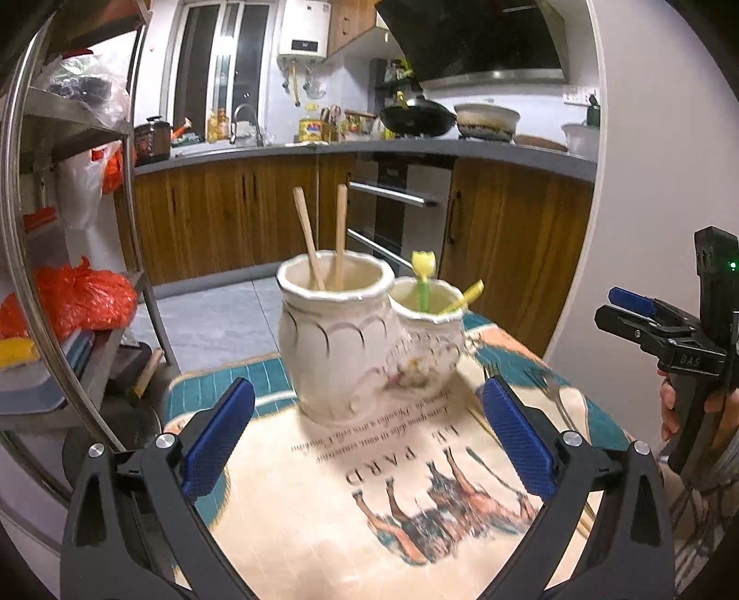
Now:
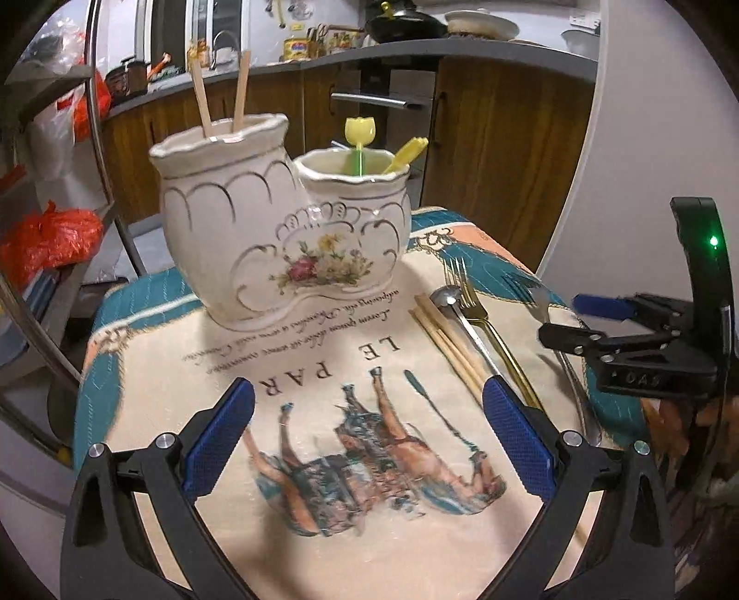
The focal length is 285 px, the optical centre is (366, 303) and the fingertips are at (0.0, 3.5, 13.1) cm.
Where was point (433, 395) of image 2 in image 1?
[488, 462]
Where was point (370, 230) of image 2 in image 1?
[444, 352]
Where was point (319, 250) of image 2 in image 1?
[407, 368]
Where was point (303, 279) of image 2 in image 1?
[391, 388]
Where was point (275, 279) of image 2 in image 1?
[376, 390]
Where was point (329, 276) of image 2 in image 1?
[409, 384]
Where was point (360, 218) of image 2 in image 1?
[438, 344]
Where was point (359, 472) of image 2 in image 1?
[448, 517]
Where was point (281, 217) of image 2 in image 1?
[389, 347]
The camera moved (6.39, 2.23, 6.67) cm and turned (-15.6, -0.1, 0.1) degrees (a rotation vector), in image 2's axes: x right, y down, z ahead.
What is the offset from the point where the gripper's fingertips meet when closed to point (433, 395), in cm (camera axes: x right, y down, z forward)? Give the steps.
Match in image 1: (488, 462)
Lens distortion: too large to triangulate
Depth: about 16.2 cm
Right of the camera: about 4.1 cm
Down from the camera: about 5.6 cm
From the fingertips = (right, down, depth) - fingertips = (4.1, 5.6, 16.2) - (0.0, 3.5, 13.1) = (4.1, 2.1, 3.1) cm
Between the fingers? no
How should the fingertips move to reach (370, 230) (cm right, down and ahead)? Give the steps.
Match in image 1: (444, 352)
Lens distortion: small
With the camera's turn undone = (444, 352) rotated by (15.6, 0.1, -0.1) degrees = (444, 274)
Parallax in x = 444 - 370 = 74 px
Pixels from centre = 444 - 366 = 78 px
Depth = (focal length * move right - pixels from centre * move ahead) / parallax = (285 * 6.39 - 78 * 6.67) / 74 = (1821.15 - 520.26) / 74 = 1300.89 / 74 = 17.6 cm
Right of the camera = (x - centre x) * depth / focal length = (370 - 366) * 17.6 / 285 = 0.2 cm
Down from the camera = (y - centre y) * depth / focal length = (230 - 303) * 17.6 / 285 = -4.5 cm
From the fingertips = (right, down, depth) - fingertips = (0.2, -4.5, 17.6) - (0.0, 3.5, 13.1) = (0.2, -8.0, 4.5) cm
Between the fingers? no
